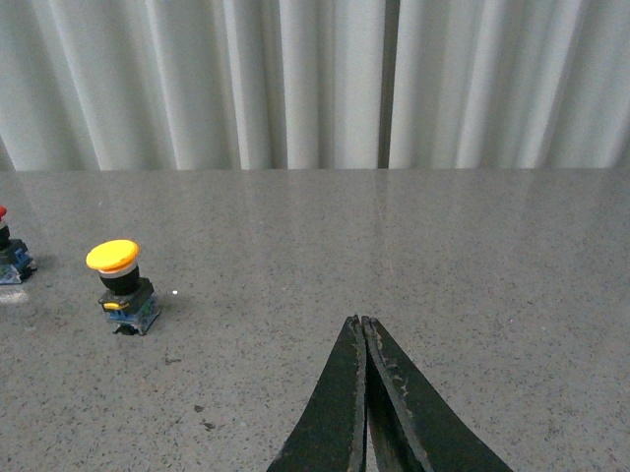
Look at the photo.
Ranking the spot at x=275, y=369 and the spot at x=24, y=164 by distance from the camera, which comes out farther?
The spot at x=24, y=164
How big is the depth gap between the spot at x=244, y=178 and the spot at x=88, y=428?
Approximately 0.387m
Estimate how far from the lens the spot at x=190, y=148 is.
Approximately 0.660m
How far away does the spot at x=517, y=280 sit from the point where this was shot?
Approximately 0.383m
